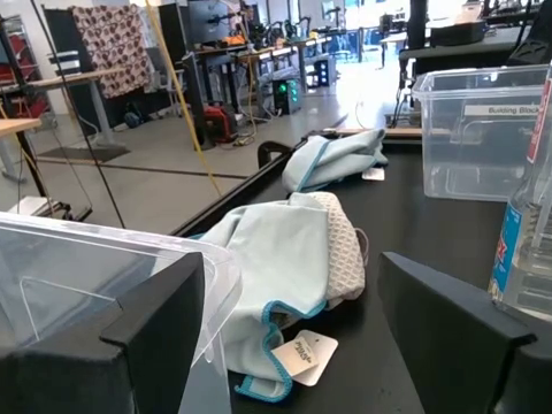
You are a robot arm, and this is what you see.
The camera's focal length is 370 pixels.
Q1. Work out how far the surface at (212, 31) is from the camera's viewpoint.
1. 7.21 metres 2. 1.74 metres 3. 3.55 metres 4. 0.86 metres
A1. 3

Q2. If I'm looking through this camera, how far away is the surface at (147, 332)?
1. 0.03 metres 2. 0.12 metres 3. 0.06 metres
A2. 3

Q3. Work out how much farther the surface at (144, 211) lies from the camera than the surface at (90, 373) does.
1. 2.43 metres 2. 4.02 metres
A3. 1

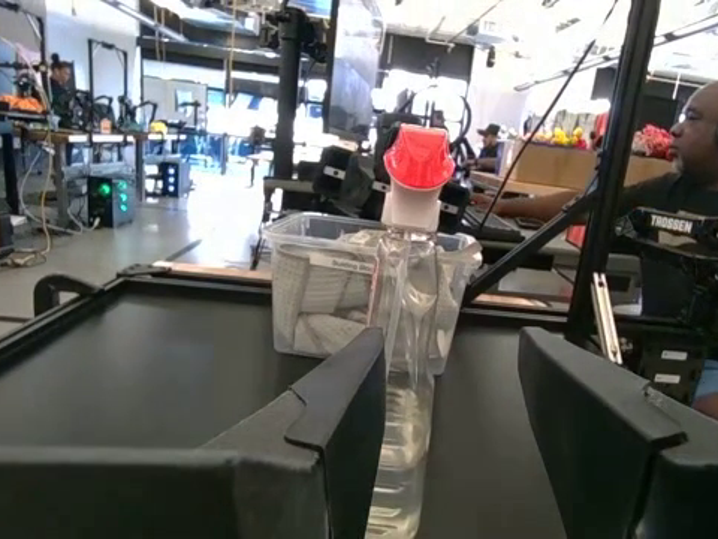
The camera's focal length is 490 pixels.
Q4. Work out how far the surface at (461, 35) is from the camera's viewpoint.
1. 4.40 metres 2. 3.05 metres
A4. 1

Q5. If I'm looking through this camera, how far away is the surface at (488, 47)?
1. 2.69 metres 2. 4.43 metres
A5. 2

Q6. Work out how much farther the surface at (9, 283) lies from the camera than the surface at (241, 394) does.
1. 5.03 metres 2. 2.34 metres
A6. 2

